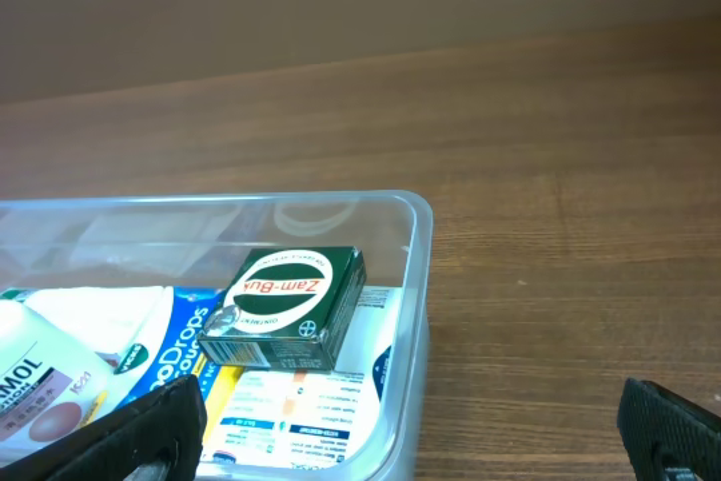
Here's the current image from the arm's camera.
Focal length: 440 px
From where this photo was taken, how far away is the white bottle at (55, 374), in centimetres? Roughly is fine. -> 21 cm
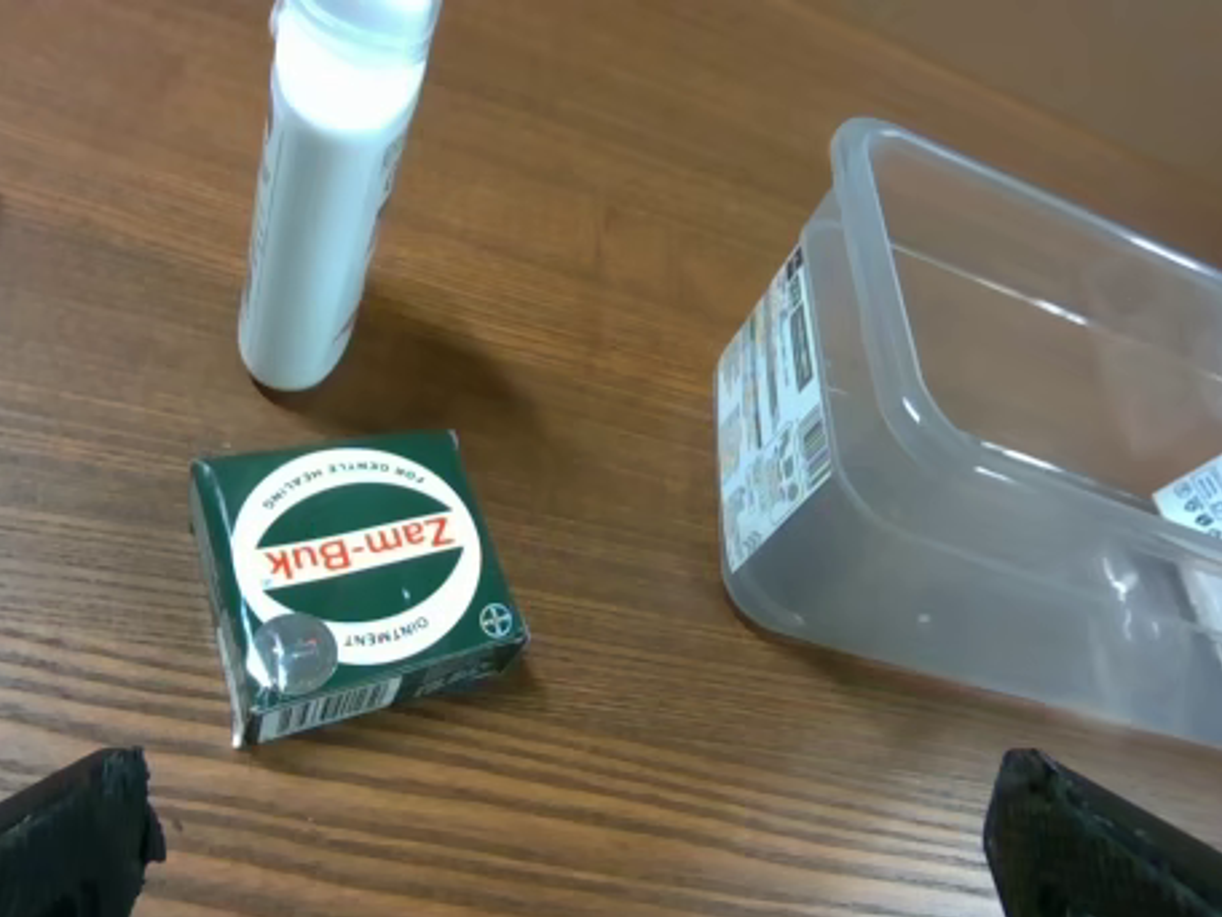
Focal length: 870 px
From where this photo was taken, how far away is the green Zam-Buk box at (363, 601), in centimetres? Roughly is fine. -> 19 cm
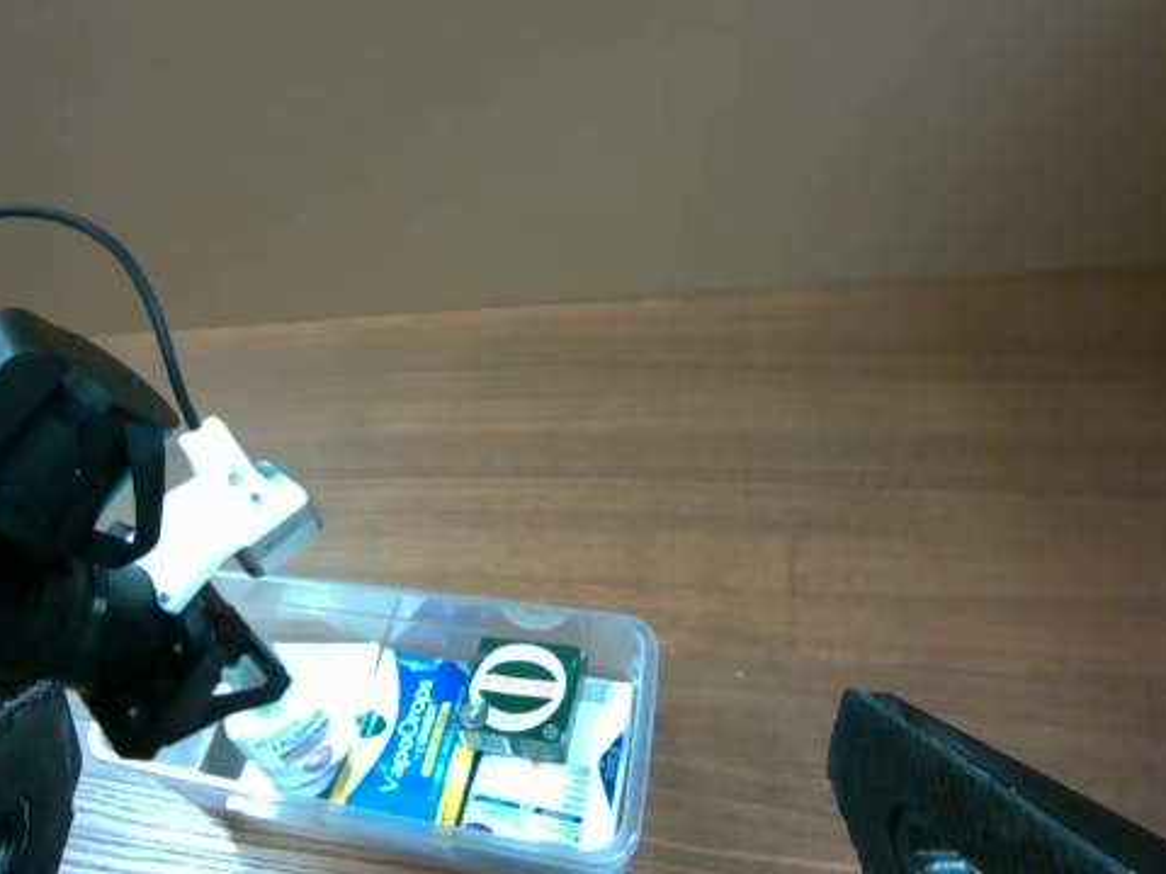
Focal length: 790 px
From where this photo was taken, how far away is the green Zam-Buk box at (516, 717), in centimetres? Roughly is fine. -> 44 cm
